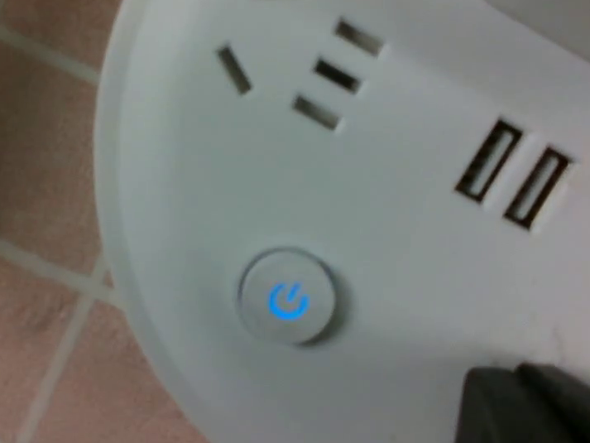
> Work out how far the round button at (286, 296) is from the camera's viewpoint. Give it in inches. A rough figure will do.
Roughly 5 in from the viewpoint.
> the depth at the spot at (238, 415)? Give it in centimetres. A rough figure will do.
Estimated at 12 cm.
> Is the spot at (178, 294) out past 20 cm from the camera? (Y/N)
N.
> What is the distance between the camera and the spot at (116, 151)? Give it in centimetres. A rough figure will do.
Roughly 12 cm from the viewpoint.
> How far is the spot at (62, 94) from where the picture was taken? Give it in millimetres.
Somewhere near 143 mm.
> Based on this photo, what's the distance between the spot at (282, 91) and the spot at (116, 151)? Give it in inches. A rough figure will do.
Somewhere around 1 in.
